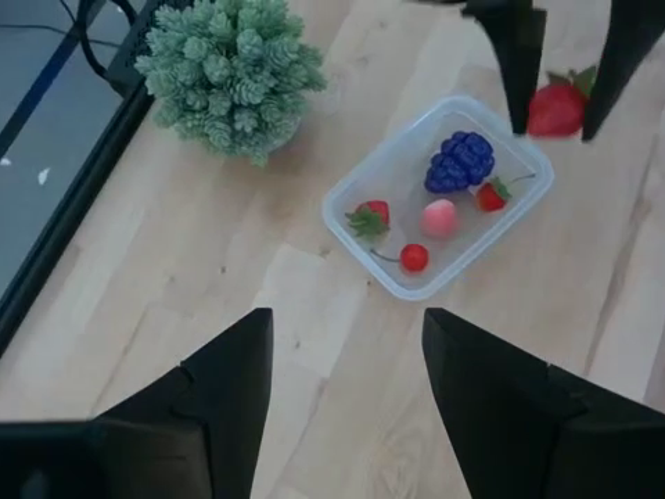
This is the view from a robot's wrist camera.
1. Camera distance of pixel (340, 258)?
42.1 centimeters.
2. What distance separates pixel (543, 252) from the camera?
40.6 centimeters.
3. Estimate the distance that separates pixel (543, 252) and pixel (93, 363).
42.7 centimeters.
